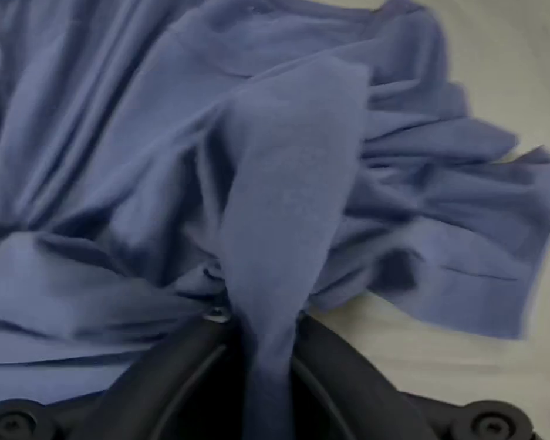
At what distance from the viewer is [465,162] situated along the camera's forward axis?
186mm

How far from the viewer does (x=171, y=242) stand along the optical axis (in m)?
0.156

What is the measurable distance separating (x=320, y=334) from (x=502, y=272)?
0.150 meters

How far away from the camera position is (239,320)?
0.324 ft

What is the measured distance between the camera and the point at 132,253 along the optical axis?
15.1 centimetres

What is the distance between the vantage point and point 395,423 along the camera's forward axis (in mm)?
55

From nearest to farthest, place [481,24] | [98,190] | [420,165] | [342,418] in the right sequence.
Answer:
[342,418] → [98,190] → [420,165] → [481,24]

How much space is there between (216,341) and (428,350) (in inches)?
5.32

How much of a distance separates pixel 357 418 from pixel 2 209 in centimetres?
18.7

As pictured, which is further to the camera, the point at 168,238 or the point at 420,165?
the point at 420,165

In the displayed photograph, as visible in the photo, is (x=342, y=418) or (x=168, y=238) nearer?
(x=342, y=418)

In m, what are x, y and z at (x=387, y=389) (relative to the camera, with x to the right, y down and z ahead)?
(0.024, 0.037, 0.065)

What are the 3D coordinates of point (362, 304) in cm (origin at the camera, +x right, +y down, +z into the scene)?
(4.5, 4.5, 17.1)

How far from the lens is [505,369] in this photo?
16.7cm

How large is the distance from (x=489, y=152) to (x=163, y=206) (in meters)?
0.197

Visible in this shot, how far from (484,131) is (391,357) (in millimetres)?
151

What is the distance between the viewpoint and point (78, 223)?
0.491 feet

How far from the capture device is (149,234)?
0.490ft

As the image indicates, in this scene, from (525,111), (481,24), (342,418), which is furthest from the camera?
(481,24)

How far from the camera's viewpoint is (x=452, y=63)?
23.8cm

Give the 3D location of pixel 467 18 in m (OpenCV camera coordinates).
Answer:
(0.214, -0.203, 0.275)

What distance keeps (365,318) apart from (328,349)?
0.097m

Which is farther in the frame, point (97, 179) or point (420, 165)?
point (420, 165)
